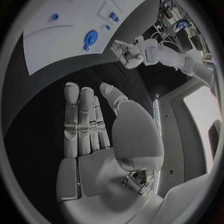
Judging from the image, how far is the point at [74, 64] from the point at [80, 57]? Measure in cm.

4 centimeters.

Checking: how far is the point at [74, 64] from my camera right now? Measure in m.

0.25 meters.

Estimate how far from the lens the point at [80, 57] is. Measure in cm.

24 centimeters.

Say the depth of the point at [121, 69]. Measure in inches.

51 inches.

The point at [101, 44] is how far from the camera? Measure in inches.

10 inches.

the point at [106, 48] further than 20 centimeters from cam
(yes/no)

Yes.

